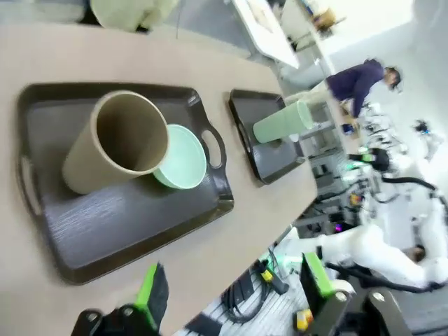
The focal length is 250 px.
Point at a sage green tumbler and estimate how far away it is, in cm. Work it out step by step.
Position in the image: (292, 119)
Edges: (276, 112), (288, 135)
Apparent size = sqrt((288 - 276)**2 + (135 - 112)**2) = 26 px
Real size ~ 7.3 cm
Distance = focal length * real size / apparent size = 250 * 7.3 / 26 = 70.2 cm
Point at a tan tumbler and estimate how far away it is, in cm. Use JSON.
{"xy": [120, 146], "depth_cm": 32.1}
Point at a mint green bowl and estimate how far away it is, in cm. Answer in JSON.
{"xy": [183, 168], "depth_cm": 44.3}
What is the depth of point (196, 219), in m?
0.481
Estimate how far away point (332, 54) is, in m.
3.465
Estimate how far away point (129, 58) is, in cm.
45.9
